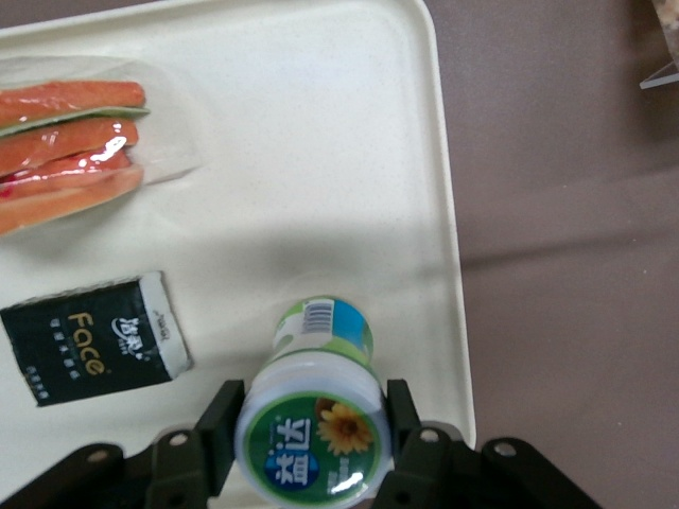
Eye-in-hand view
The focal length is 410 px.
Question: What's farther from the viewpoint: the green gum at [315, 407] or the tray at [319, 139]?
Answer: tray

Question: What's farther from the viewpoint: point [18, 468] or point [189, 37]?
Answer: point [18, 468]

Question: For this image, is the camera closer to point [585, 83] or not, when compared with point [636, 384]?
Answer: Yes.

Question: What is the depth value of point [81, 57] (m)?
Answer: 0.194

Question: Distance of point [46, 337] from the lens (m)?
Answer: 0.194

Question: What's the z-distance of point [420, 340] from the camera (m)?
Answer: 0.219

